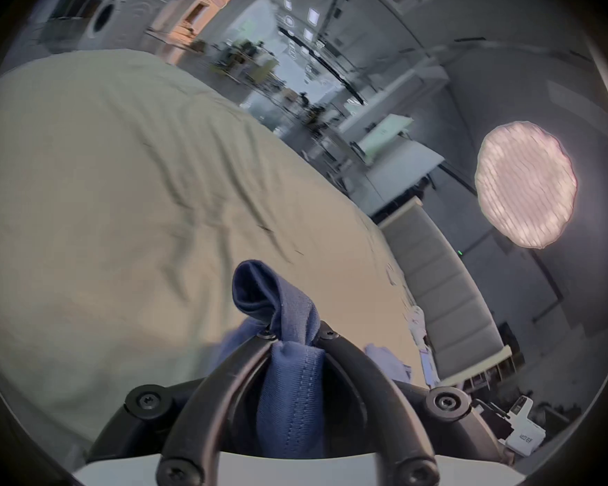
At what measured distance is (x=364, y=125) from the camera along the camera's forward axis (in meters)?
5.177

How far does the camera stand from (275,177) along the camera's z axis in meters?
0.556

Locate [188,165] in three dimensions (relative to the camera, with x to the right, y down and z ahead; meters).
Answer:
(-0.209, -0.138, 0.299)

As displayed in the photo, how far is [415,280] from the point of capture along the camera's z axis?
103.7 centimetres

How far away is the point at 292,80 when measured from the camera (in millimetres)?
5430

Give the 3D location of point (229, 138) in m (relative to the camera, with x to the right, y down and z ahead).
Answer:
(-0.213, -0.302, 0.492)

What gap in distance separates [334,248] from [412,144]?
12.234 feet

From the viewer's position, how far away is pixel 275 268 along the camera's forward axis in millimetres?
327

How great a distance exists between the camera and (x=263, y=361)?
71 mm

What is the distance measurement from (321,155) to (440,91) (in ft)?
17.095

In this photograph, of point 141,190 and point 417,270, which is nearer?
point 141,190

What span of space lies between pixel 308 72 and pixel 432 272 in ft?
24.762

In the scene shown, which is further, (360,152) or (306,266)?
(360,152)

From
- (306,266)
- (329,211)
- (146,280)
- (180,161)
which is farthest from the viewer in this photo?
(329,211)

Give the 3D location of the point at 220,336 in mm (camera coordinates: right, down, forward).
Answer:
(-91, 104, 190)

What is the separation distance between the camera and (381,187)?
3.189 metres

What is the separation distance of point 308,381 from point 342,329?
328mm

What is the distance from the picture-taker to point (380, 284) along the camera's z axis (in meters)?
0.701

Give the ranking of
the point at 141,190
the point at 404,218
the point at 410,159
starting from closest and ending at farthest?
the point at 141,190
the point at 404,218
the point at 410,159

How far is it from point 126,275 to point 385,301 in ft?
2.282

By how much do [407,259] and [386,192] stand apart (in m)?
2.214

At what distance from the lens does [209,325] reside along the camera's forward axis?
7.40 inches

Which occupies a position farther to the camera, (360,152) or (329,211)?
(360,152)
